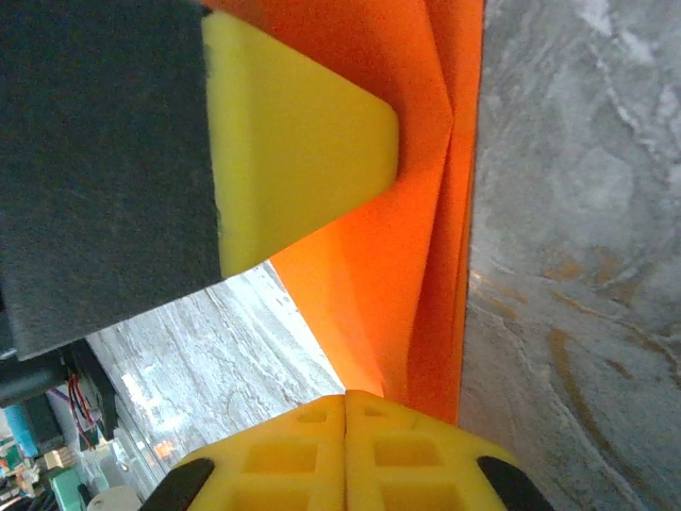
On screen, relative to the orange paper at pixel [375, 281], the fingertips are lower.
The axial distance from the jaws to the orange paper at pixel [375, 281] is 1.2 cm.
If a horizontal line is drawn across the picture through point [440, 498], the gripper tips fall above it.
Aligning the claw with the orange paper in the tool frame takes 0.6 cm right and 2.7 cm up.
